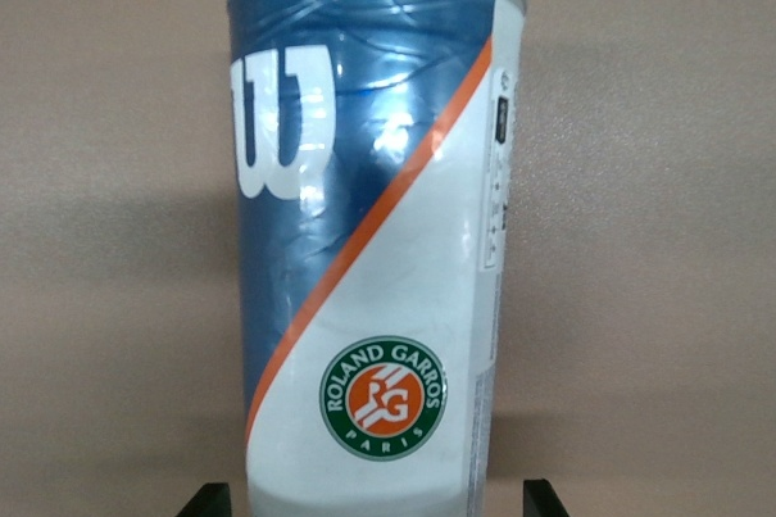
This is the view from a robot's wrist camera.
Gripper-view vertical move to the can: Up
